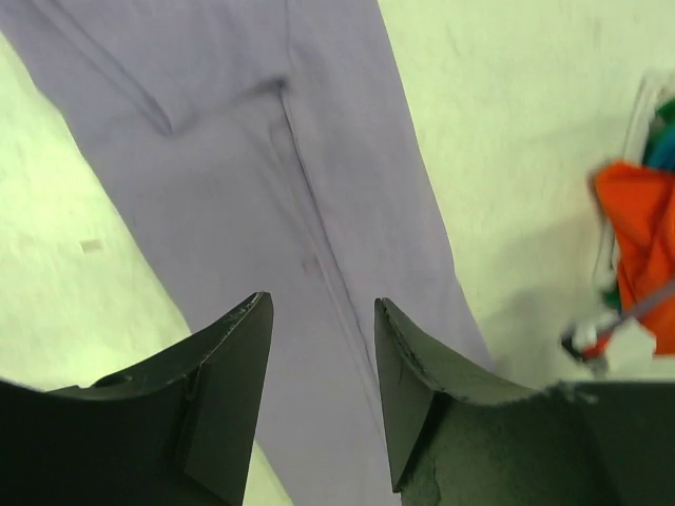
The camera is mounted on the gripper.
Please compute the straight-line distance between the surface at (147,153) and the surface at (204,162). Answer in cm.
3.7 cm
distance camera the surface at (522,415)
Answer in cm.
3.9 cm
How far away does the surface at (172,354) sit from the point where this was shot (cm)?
9.0 cm
